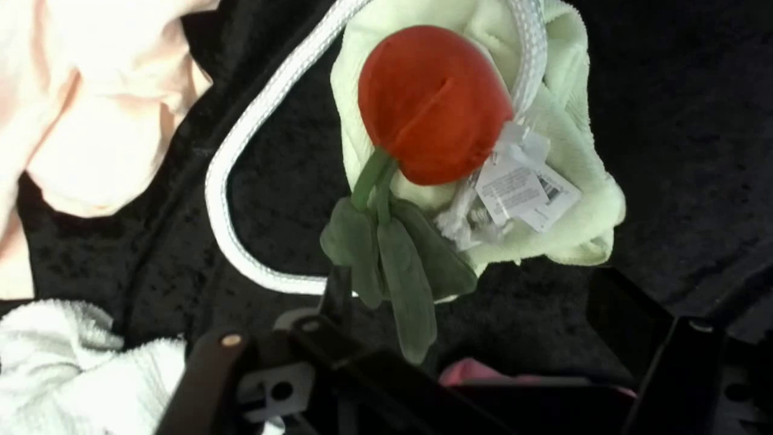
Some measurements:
[request] Hey, how would you shift the pale green cloth at (x=575, y=243) so it ends up where the orange plush at (x=436, y=104) is? Use the camera's left/right, up/down and forward/back. Round it.
[reply] Left by 8 cm, up by 7 cm and back by 4 cm.
[request] Quick one: the orange plush wider than 4 cm? (Y/N)
[reply] Y.
[request] The spot occupied by the pink cloth at (x=103, y=79) is where the pale green cloth at (x=575, y=243) needs to end up; what move in the camera's left/right, up/down and forward/back directions gets it there? Round it.
[reply] Left by 27 cm, up by 10 cm and forward by 1 cm.
